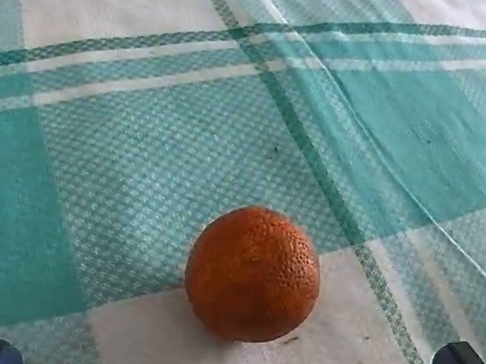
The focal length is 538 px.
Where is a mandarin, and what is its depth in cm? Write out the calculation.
Position in the image: (251, 274)
Edges: (184, 274), (320, 274)
Size in the image = 320 - 184 = 136 px
Physical size ≈ 3.1 cm
Distance = focal length × physical size / size in the image = 538 × 3.1 / 136 = 12.3 cm
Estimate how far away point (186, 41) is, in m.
0.194
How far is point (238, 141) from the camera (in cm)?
17.0
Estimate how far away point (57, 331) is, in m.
0.122
